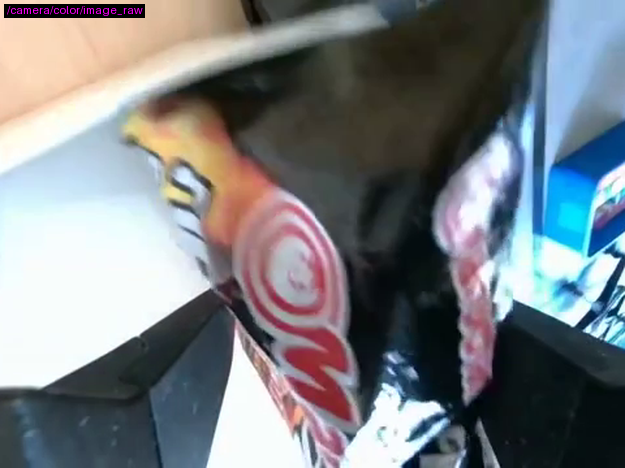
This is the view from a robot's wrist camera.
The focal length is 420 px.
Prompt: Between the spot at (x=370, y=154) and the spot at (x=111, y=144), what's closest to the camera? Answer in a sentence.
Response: Between the spot at (x=111, y=144) and the spot at (x=370, y=154), the nearer to the camera turns out to be the spot at (x=370, y=154).

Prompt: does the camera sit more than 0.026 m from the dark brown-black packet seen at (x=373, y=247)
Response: yes

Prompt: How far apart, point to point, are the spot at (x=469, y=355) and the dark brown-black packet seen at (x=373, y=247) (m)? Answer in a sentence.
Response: The segment joining the spot at (x=469, y=355) and the dark brown-black packet seen at (x=373, y=247) has a length of 0.025 m.

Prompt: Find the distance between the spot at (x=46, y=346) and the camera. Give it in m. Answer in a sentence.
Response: In this image, the depth of the spot at (x=46, y=346) is roughly 0.144 m.

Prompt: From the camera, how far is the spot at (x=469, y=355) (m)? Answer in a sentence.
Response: The camera is separated from the spot at (x=469, y=355) by 0.068 m.

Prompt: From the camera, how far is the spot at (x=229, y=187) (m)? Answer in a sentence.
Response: As far as I can tell, the spot at (x=229, y=187) is 0.065 m from the camera.

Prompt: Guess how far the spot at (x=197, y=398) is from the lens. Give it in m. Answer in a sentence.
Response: From the lens, the spot at (x=197, y=398) is about 0.075 m away.

